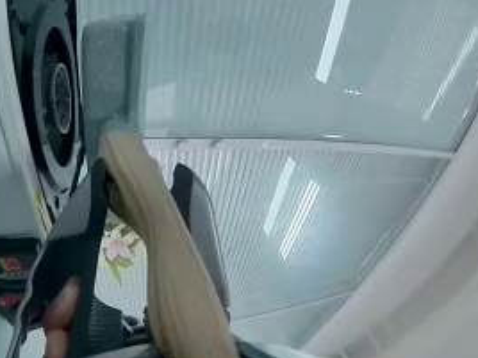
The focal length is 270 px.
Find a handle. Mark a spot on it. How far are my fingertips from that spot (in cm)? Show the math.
Where the fingertips would meet: pixel (223, 335), depth ≈ 11.0 cm
Handle: pixel (188, 317), depth ≈ 9.6 cm
Forward = object depth - fingertip depth = 9.6 - 11.0 = -1.4 cm
Right of the fingertips ≈ -1.4 cm
Down from the fingertips ≈ -1.4 cm
Total distance = sqrt(forward^2 + right^2 + down^2) = sqrt((-1.4)^2 + (-1.4)^2 + (-1.4)^2) = 2.4 cm
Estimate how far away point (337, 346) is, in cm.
274.8
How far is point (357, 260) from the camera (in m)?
1.437
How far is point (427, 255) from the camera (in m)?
1.722
